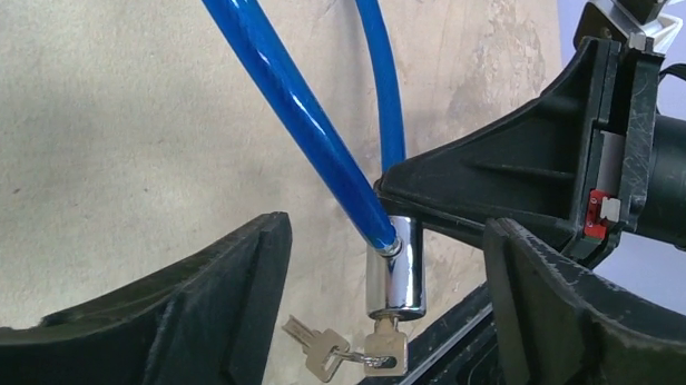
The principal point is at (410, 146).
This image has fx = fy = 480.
Q: What translation, in centimeters, carries the fingertip point onto the key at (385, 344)? Express it along the camera axes: x right, y down, z forward.
A: (-0.2, 5.4, 4.1)
Q: Camera-frame coordinates of the chrome cylinder (x right, y down, z forward), in centimeters?
A: (-0.6, 6.1, 19.1)
